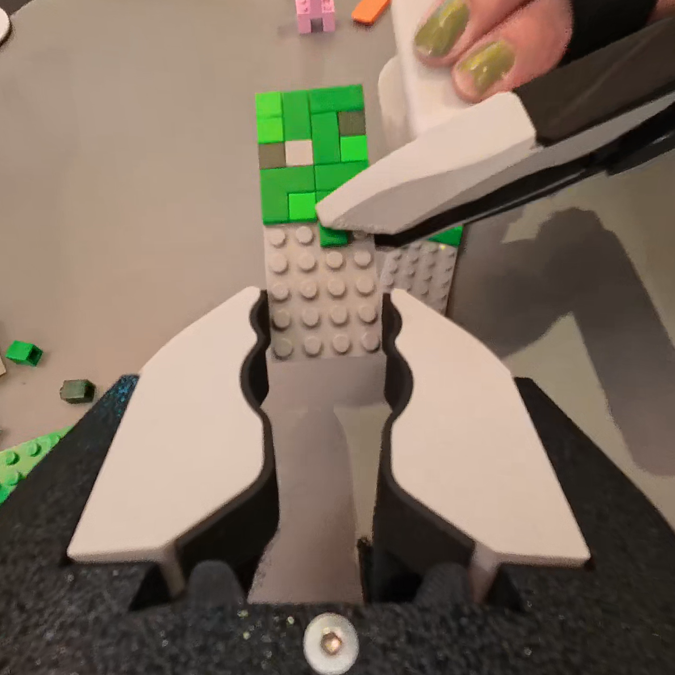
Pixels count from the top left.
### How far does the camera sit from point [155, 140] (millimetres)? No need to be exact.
256 mm

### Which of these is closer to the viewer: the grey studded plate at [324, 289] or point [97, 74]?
the grey studded plate at [324, 289]

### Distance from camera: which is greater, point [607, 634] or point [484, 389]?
point [484, 389]

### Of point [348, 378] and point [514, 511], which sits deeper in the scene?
point [348, 378]

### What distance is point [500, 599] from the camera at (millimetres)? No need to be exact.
65 mm

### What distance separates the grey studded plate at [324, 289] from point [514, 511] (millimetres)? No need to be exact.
80 mm

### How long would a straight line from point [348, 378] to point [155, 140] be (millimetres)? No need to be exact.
180 mm

